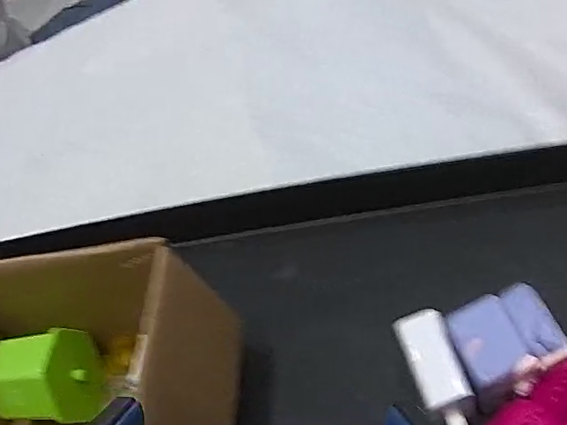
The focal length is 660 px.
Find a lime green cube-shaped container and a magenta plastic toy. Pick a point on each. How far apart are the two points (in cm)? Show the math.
Lime green cube-shaped container: at (49, 375), depth ≈ 32.7 cm
Magenta plastic toy: at (563, 411), depth ≈ 25.4 cm
Difference across the image ≈ 23.9 cm
Depth difference = 32.7 − 25.4 = 7.3 cm
Distance = √(difference across the image² + depth difference²) = √(23.9² + 7.3²) = 25.0 cm
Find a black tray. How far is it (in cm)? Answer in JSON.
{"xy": [319, 267], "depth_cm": 37.6}
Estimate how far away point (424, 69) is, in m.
0.43
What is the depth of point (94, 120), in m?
0.54
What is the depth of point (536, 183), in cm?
34.7
